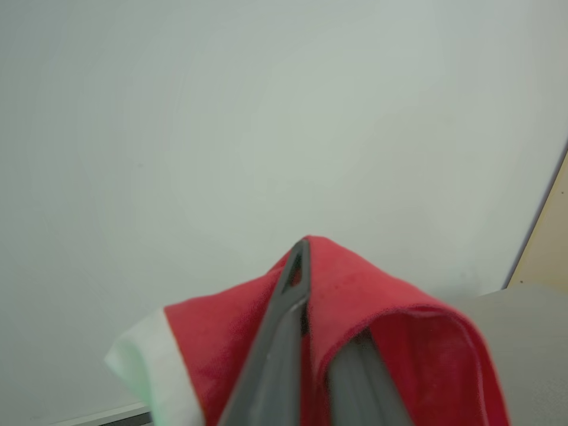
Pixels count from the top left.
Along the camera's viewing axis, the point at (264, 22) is 0.535 m out.
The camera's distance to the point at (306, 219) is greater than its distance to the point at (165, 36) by 0.235 m.
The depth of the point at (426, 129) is 0.811 m.
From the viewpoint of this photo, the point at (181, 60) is 0.495 m away.
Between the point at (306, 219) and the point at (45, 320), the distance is 0.543 m.
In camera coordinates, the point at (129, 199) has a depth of 0.520 m.
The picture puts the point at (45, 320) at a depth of 0.510 m.
